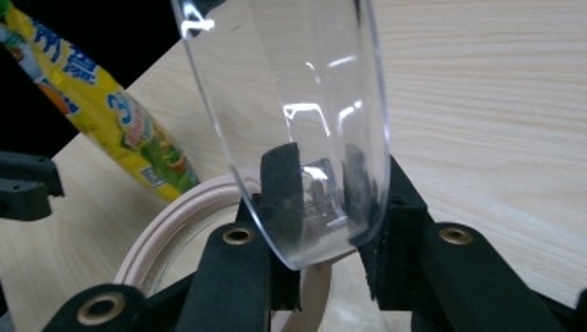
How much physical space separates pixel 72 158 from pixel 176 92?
0.502 feet

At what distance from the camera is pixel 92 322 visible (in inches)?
2.16

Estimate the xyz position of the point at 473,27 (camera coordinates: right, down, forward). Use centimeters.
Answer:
(13.9, -10.7, 29.0)

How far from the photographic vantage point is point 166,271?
0.147 meters

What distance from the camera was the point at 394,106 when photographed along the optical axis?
27.1cm

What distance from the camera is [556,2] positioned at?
0.878 ft

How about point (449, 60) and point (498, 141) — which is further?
point (449, 60)

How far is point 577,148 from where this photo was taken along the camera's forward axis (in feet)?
0.633

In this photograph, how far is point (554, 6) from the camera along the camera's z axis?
26.5cm

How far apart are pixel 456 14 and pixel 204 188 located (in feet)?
0.882

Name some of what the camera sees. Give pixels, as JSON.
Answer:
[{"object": "clear lid", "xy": [289, 74]}]

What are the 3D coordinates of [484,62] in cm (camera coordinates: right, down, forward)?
(13.2, -7.2, 26.0)

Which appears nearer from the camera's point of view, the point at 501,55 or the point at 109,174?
the point at 501,55

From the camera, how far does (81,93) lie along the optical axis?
0.765 feet

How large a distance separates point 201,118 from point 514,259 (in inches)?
11.79

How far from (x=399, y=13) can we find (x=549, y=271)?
0.262 metres

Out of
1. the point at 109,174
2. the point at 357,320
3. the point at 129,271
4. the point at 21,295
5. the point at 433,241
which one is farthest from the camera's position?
the point at 109,174

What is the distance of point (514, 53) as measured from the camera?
25.3cm
